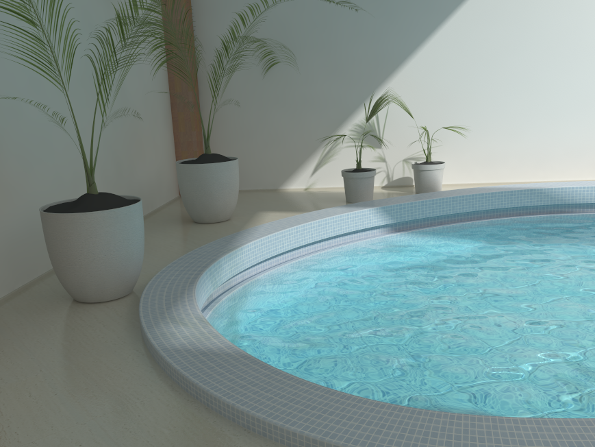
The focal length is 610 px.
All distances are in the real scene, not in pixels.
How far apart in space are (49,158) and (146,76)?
2446mm

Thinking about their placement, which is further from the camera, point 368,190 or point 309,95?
point 309,95

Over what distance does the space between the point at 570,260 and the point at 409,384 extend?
2.82m

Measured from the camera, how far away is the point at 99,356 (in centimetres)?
325

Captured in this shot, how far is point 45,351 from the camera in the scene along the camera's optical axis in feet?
11.0

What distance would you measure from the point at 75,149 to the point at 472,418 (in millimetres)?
4237

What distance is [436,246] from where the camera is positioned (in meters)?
6.04

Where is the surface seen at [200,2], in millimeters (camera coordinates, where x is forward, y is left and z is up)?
(7858, 1246, 2831)

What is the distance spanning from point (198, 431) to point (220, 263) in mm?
2343

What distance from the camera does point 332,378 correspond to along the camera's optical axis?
3412 millimetres

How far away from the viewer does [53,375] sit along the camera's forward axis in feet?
10.0

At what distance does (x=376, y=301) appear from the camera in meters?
4.59

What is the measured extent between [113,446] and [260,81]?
6235 mm

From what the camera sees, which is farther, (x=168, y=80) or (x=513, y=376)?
(x=168, y=80)

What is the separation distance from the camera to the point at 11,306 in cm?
411

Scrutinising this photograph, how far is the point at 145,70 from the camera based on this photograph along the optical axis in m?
7.03

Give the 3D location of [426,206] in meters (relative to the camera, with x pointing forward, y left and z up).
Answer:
(6.72, -1.44, 0.19)

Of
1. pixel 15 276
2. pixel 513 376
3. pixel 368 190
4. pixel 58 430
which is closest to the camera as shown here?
pixel 58 430

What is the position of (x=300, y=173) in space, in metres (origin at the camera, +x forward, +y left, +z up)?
(8.19, -0.05, 0.68)

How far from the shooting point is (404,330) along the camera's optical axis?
4.02m

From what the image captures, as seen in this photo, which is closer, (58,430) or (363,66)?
(58,430)

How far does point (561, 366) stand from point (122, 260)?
9.08 feet

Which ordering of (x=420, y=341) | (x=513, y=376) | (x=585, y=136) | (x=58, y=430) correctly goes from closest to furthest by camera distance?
(x=58, y=430), (x=513, y=376), (x=420, y=341), (x=585, y=136)
